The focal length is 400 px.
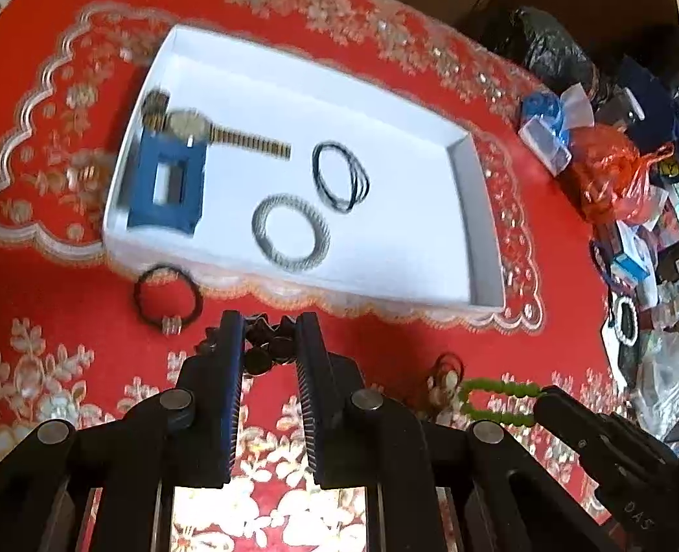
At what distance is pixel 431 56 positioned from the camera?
0.527m

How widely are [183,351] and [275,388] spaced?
67mm

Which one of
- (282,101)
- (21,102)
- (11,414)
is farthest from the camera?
(282,101)

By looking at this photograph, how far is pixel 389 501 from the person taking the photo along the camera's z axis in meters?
0.057

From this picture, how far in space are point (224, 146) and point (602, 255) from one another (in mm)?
639

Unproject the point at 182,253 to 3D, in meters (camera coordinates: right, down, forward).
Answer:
(-0.093, -0.013, 0.225)

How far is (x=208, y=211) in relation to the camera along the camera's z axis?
0.890 feet

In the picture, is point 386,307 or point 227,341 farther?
point 386,307

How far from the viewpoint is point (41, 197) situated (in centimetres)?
21.3

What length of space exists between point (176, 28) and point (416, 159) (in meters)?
0.271

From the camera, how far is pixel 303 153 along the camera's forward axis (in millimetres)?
332

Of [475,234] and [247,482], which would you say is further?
[475,234]

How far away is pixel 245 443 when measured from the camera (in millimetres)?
238

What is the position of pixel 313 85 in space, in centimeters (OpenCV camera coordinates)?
(-2.0, -18.2, 35.4)

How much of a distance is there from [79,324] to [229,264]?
4.08 inches

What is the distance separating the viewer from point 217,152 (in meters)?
0.290

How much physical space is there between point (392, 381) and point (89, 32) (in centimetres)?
41.1

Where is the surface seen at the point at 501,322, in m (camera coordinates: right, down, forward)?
(0.172, 0.052, 0.397)

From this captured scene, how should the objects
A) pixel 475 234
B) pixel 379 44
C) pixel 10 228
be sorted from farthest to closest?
pixel 379 44 → pixel 475 234 → pixel 10 228

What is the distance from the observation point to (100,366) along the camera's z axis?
207 millimetres

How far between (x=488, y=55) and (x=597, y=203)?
13.59 inches

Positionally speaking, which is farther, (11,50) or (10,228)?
(11,50)

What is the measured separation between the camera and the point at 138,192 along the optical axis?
0.221 metres
